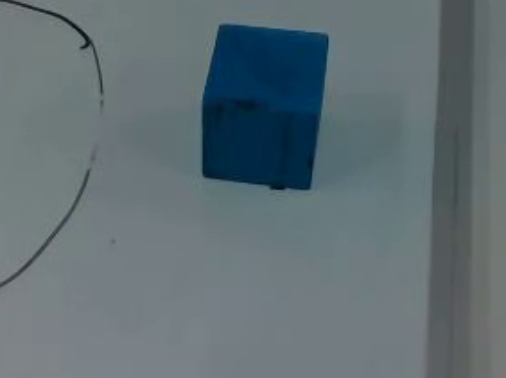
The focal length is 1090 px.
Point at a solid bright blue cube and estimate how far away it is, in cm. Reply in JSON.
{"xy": [266, 72], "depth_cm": 46.5}
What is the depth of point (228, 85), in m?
0.460
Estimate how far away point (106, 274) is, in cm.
45.9
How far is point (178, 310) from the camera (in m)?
0.447
